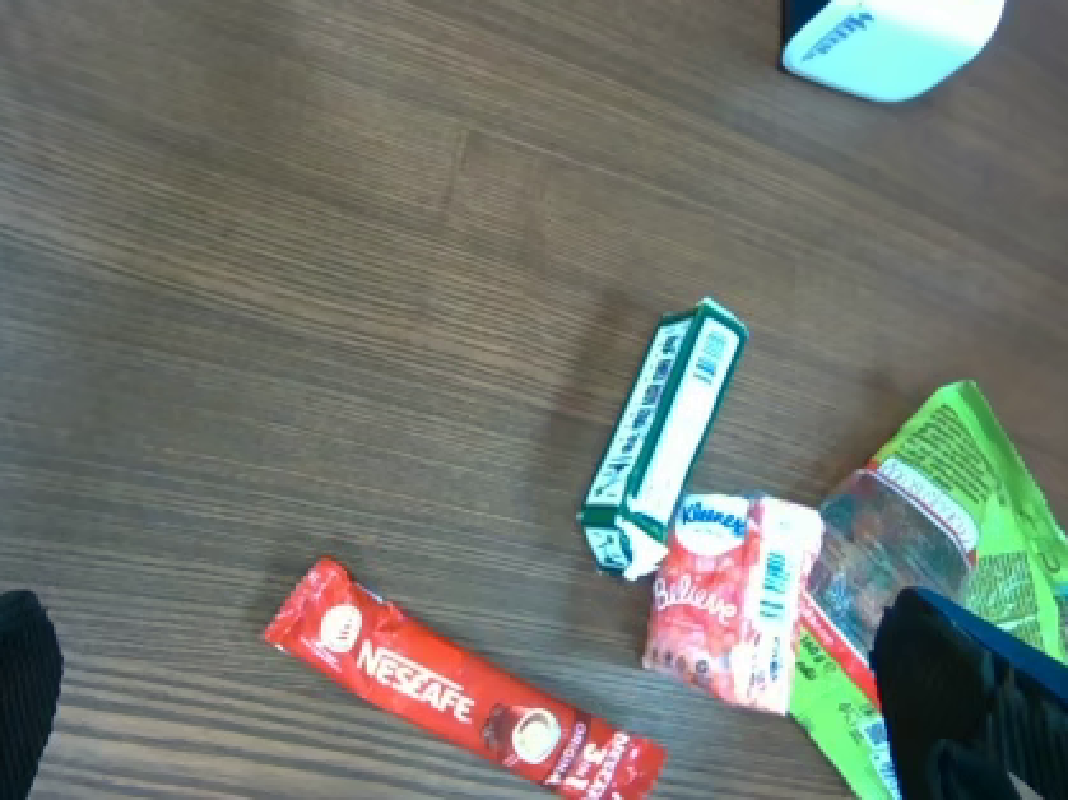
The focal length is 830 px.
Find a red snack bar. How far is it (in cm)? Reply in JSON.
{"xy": [342, 630], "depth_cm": 27.4}
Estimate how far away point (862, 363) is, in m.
0.394
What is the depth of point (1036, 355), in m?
0.441
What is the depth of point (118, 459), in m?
0.269
